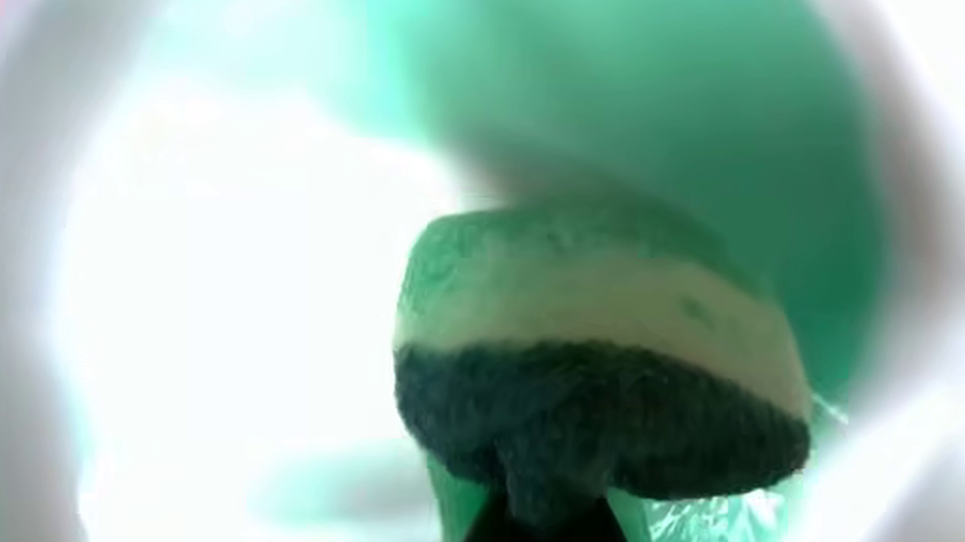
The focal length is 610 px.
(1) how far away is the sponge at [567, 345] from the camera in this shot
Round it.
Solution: 8 centimeters.
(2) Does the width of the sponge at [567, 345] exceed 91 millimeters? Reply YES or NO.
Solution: NO.
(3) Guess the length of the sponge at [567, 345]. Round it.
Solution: 6 centimeters.
